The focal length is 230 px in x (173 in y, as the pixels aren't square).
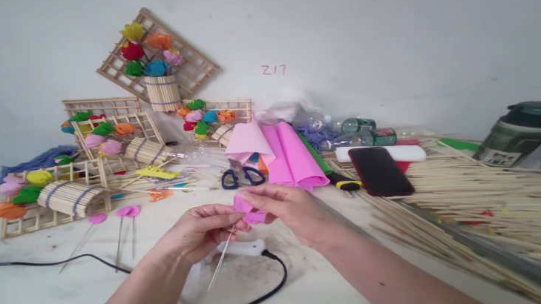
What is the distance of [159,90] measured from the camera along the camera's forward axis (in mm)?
567

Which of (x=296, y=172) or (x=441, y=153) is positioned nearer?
(x=296, y=172)

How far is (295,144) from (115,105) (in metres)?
0.50

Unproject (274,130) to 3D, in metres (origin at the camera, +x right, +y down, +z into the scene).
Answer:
(0.008, -0.073, 0.633)

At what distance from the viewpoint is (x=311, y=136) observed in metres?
0.66

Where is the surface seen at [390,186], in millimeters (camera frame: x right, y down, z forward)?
(228, 89, 493)

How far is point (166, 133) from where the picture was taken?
70.1 centimetres

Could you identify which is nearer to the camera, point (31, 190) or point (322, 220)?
point (322, 220)

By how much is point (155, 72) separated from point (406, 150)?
62.1 centimetres

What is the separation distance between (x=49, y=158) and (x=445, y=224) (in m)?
0.94

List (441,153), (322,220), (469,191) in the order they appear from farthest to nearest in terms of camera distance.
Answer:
(441,153) → (469,191) → (322,220)

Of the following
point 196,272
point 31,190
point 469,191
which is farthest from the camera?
point 469,191

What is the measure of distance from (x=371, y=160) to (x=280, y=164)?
19.6 cm

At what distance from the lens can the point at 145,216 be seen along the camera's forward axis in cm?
39.9

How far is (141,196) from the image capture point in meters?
0.45

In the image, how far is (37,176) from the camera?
0.40 m

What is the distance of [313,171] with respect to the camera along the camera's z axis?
0.51 metres

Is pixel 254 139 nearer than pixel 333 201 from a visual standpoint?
No

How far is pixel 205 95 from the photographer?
2.112 ft

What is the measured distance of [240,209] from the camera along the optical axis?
27.6 cm

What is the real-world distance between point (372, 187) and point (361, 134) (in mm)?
251

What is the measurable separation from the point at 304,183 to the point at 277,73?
0.41m

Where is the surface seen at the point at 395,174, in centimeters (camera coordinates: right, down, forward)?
(24.7, 6.1, 51.8)
